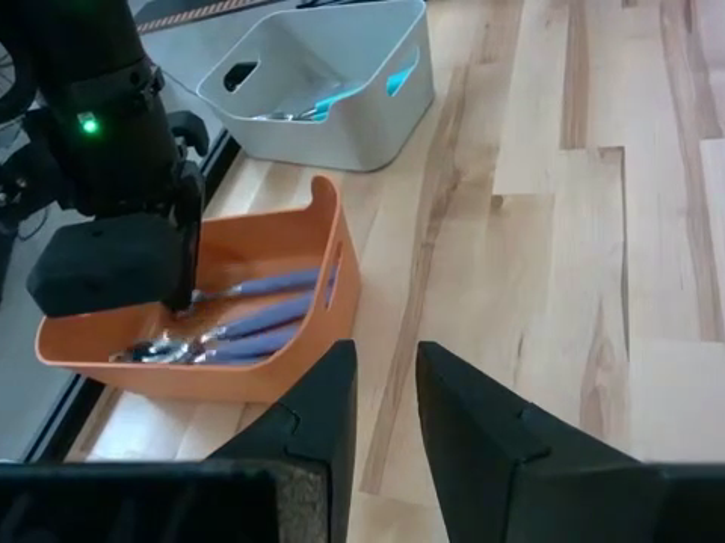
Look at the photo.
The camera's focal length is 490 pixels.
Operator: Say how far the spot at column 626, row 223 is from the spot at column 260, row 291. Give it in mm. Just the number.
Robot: 256
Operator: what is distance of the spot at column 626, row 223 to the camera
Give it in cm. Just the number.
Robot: 31.6
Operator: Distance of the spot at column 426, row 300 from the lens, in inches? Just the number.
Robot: 13.0
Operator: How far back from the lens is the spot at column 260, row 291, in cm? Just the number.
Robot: 37.2
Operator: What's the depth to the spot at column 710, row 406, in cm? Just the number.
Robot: 24.0
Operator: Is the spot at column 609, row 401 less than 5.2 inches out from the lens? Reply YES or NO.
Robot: NO
